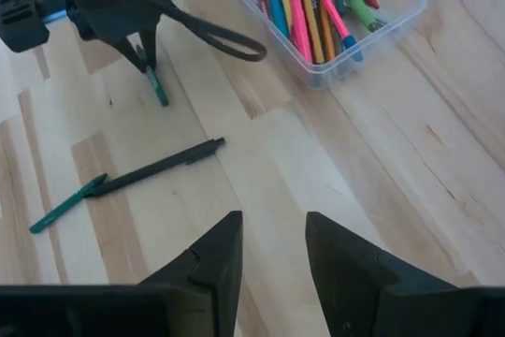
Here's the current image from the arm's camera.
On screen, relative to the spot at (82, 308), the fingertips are higher.
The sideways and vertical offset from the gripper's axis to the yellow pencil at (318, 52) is 6 centimeters right and 6 centimeters up.
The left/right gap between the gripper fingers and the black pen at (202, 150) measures 5 centimeters left.
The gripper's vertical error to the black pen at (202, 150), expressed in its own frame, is 3 centimeters down.
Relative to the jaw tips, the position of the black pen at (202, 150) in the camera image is higher.
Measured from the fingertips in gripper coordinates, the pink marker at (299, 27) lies 4 centimeters right, 8 centimeters up and 21 centimeters forward.
